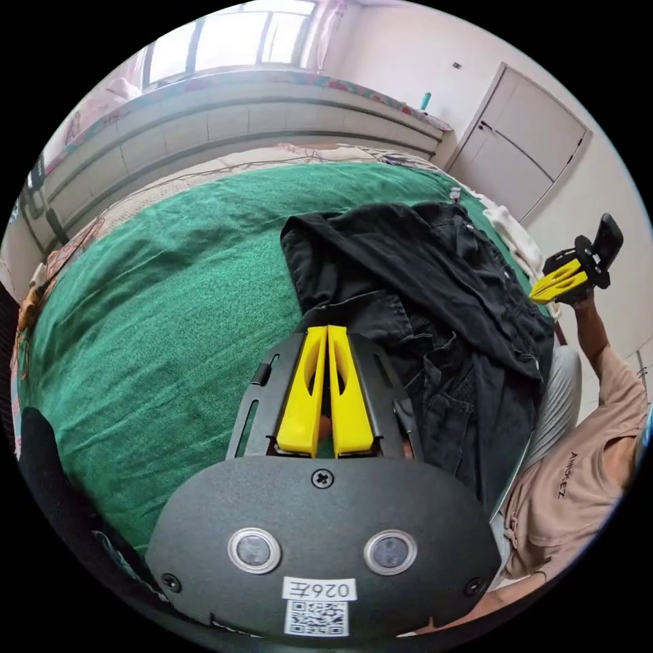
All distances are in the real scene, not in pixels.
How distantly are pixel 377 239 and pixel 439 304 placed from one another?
0.428 ft

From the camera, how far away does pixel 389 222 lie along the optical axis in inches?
10.74

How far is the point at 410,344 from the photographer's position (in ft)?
0.687

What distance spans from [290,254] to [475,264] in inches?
14.68

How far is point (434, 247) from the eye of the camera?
29.6 centimetres

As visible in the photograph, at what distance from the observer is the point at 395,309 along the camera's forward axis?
0.741ft

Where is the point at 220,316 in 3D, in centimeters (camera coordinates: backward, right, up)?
(-17.7, -11.3, 1.6)

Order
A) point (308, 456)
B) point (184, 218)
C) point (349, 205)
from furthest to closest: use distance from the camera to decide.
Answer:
point (349, 205) > point (184, 218) > point (308, 456)

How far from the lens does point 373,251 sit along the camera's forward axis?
0.245m

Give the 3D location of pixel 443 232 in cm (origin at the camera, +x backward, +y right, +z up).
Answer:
(-32.2, 23.3, 20.5)

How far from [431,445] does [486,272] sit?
365 mm

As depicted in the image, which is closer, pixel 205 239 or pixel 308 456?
pixel 308 456

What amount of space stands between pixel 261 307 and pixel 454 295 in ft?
0.926

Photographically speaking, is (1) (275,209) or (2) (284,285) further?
(1) (275,209)

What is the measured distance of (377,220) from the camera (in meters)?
0.266

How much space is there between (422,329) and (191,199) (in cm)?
41.8

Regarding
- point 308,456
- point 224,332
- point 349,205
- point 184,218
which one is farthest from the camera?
point 349,205

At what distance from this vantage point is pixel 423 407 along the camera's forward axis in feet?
0.602

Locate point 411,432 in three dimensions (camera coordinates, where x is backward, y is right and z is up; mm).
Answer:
(-65, 32, -39)

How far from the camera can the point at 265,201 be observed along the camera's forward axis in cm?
25.3

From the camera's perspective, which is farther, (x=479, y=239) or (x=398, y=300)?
(x=479, y=239)

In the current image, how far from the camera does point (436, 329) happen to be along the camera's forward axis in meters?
0.233

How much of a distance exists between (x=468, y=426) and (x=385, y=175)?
22.77 inches
